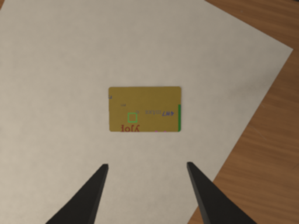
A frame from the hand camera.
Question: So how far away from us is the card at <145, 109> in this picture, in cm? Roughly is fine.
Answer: The depth is 22 cm.

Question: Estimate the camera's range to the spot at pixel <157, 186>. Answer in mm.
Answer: About 228 mm.

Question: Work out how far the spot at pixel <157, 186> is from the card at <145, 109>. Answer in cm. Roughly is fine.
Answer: Best guess: 10 cm.

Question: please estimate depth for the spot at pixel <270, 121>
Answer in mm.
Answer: Depth: 216 mm.

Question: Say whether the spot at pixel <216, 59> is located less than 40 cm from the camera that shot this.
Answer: yep

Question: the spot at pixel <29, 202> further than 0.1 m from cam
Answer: yep

